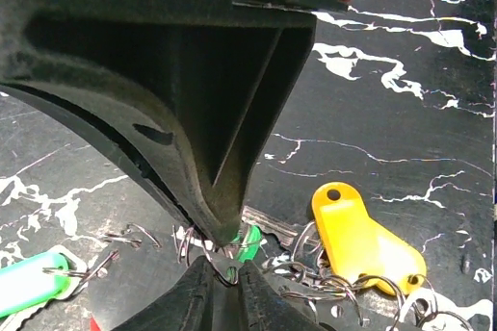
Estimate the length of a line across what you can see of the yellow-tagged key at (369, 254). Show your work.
Physical size ~ 5.5 cm
Edges: (312, 199), (408, 293)
Size in the image = sqrt((408 - 312)**2 + (293 - 199)**2) = 134 px
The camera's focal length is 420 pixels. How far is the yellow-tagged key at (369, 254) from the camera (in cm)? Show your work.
Distance = focal length * physical size / size in the image = 420 * 5.5 / 134 = 17.2 cm
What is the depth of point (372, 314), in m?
0.16
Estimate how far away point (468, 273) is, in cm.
17.2
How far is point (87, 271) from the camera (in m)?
0.19
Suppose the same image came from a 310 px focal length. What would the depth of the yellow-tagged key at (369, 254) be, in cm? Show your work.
Distance = focal length * physical size / size in the image = 310 * 5.5 / 134 = 12.7 cm
